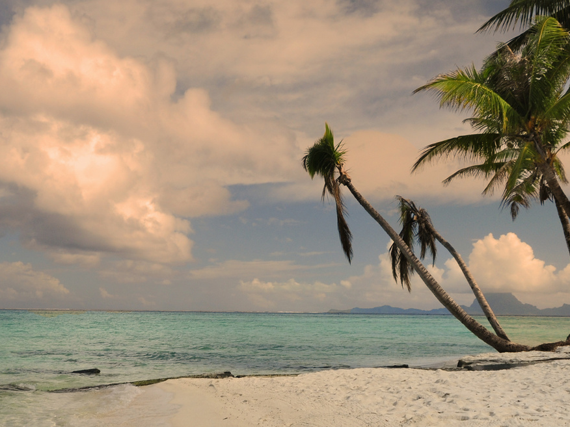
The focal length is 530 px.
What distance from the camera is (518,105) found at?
665 inches

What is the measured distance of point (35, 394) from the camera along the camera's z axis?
428 inches

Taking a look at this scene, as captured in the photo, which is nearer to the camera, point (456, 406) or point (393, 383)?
point (456, 406)

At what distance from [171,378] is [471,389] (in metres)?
7.29

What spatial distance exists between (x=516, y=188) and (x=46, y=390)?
19.3 metres

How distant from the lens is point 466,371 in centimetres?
1268

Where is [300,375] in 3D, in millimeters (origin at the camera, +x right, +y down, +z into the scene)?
(283, 4007, 12906)

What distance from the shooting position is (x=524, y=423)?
6.43 metres

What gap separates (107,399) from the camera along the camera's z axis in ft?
34.3

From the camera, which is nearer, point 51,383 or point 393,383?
point 393,383

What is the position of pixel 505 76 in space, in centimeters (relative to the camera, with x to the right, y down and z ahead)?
(620, -393, 1711)

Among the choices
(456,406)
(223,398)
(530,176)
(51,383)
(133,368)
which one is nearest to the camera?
(456,406)

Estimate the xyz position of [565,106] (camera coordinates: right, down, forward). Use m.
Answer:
(7.24, -2.77, 15.84)

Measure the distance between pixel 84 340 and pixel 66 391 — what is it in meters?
21.1

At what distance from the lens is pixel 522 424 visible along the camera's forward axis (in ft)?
21.0

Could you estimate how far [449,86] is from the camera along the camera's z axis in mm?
15708

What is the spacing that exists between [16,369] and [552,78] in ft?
59.1

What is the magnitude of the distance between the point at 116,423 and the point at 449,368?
421 inches

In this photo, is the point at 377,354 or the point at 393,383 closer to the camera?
the point at 393,383

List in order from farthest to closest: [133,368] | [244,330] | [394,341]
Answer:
[244,330]
[394,341]
[133,368]

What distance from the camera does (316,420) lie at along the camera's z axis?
7.49m

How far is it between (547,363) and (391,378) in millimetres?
4593

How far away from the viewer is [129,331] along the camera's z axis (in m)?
45.1
